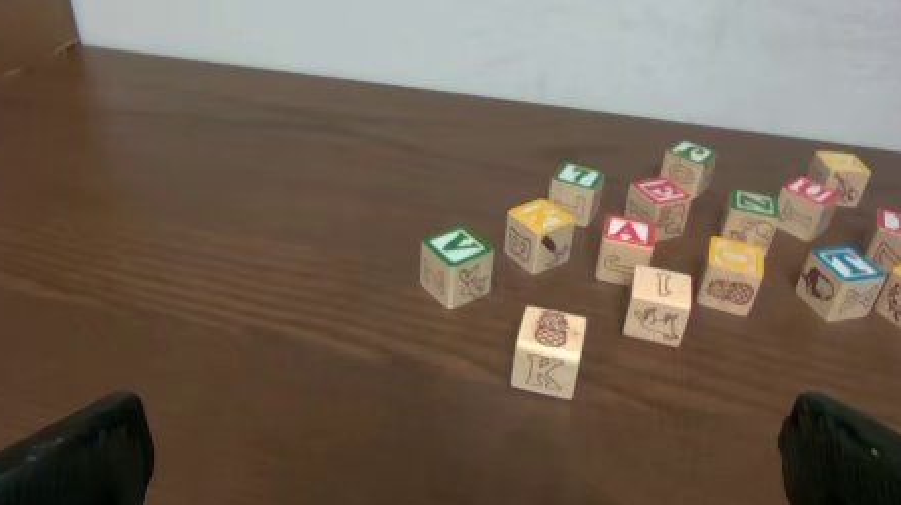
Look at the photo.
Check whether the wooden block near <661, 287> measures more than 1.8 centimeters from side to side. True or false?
true

